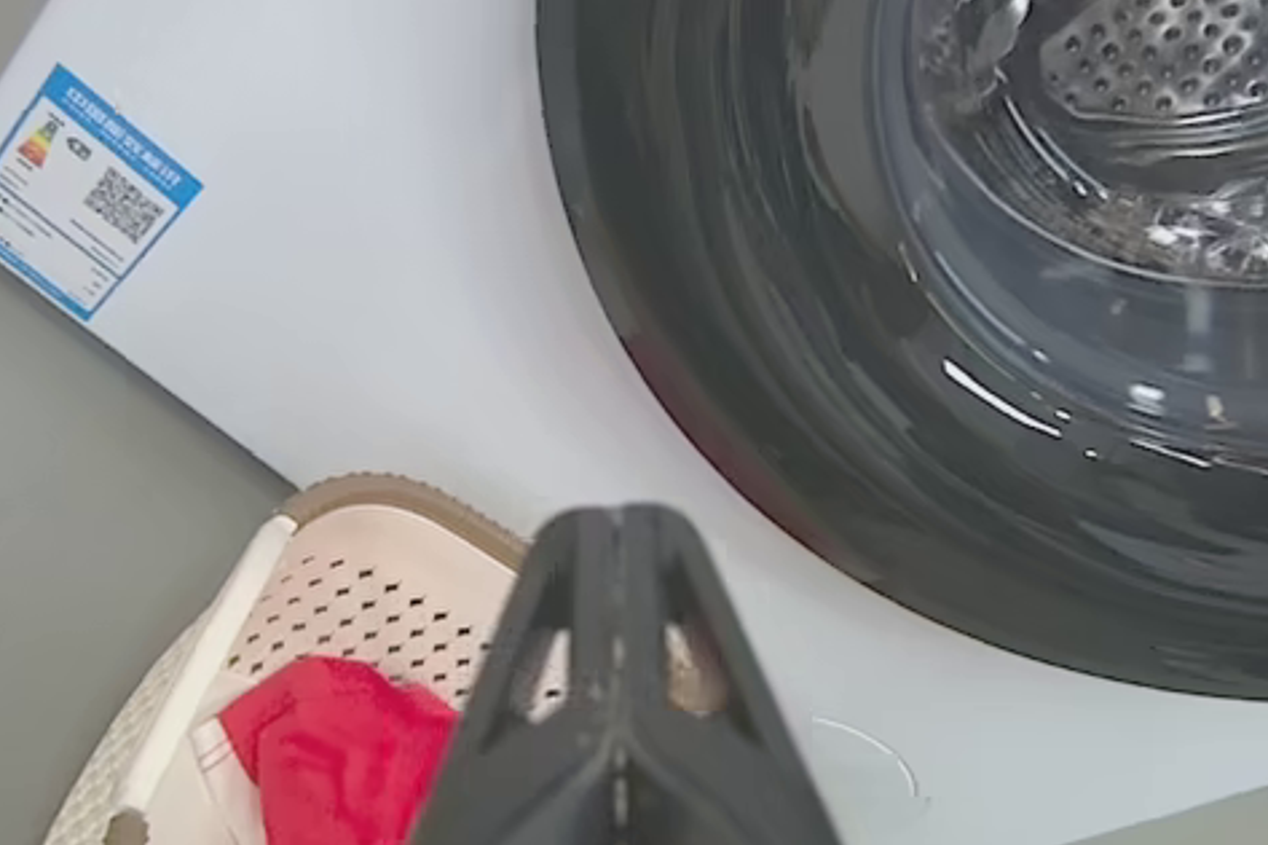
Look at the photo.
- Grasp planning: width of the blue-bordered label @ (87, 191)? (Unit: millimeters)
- Roughly 73mm.
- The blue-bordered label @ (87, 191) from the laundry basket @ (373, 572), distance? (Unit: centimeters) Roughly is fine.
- They're about 21cm apart.
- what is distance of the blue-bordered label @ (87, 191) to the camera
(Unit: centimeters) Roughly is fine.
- About 57cm.
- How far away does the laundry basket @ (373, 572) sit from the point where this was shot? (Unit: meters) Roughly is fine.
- 0.56m from the camera.
